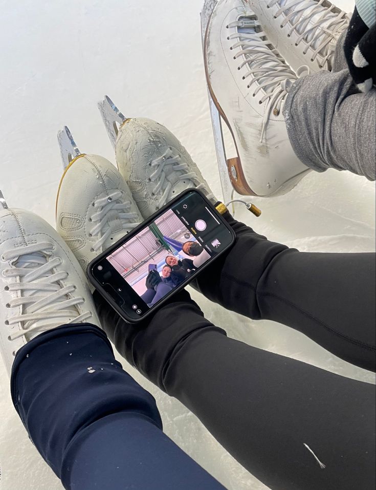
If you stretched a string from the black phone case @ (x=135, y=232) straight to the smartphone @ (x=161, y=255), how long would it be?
I get 1.5 in.

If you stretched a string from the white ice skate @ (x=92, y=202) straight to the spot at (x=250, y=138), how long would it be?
I get 7.6 in.

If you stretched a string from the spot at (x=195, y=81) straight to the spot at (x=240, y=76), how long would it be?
I get 6.3 in.

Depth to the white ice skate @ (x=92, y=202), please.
It's roughly 27.9 in from the lens.

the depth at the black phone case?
Roughly 26.8 in.

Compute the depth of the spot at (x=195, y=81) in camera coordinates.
The camera is 34.7 in from the spot at (x=195, y=81).

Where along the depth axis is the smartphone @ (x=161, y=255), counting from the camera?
Estimated at 26.5 in.

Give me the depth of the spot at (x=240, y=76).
Maybe 28.8 in.

